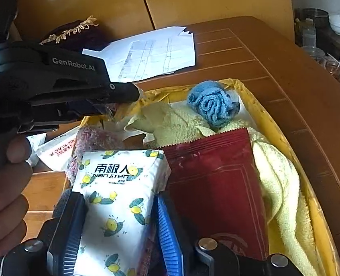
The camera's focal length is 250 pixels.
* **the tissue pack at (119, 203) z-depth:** 4.8 inches
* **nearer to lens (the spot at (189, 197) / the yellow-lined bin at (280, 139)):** The spot at (189, 197)
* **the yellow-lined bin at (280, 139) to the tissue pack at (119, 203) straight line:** 5.9 inches
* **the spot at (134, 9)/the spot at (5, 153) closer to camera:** The spot at (5, 153)
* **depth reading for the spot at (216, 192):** 6.2 inches
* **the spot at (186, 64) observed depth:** 16.9 inches
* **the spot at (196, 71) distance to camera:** 16.0 inches
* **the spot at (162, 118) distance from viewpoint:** 7.8 inches
